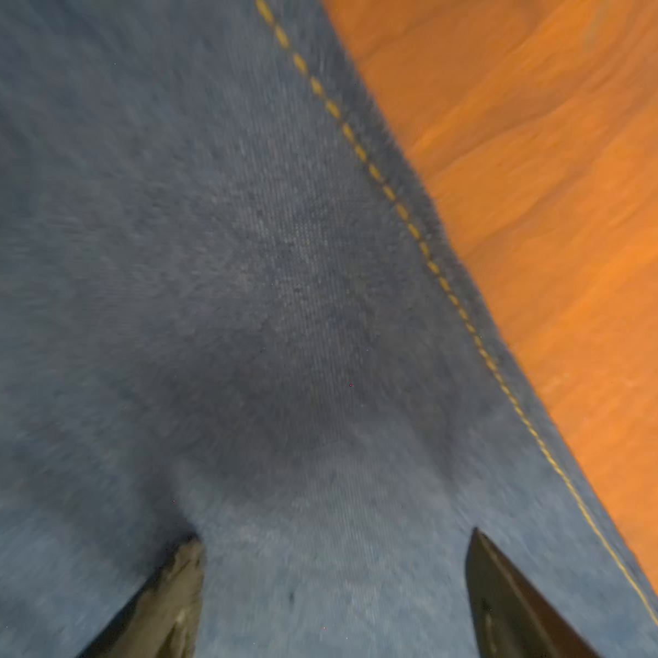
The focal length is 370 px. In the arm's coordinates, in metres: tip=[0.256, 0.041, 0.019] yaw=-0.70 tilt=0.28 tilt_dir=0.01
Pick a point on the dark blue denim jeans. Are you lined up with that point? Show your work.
Dark blue denim jeans: pixel (157, 330)
Spot straight below the gripper: (325, 525)
Error right in the image ≈ -0.036 m
Error up in the image ≈ 0.056 m
Image right, in the arm's axes = (cos(yaw), sin(yaw)) = (cos(-0.70), sin(-0.70)) = (0.765, -0.644)
Image up, in the arm's axes = (-sin(yaw), cos(yaw)) = (0.644, 0.765)
Move = error right × image right + error up × image up = -0.036 × (0.765, -0.644) + 0.056 × (0.644, 0.765) = (0.009, 0.066) m
New position = tip + move = (0.256, 0.041) + (0.009, 0.066) = (0.265, 0.107) m
Length of the move = √(0.009² + 0.066²) = 0.067 m
Lined up (within 0.02 m)? 0.067 ≥ 0.02, so no
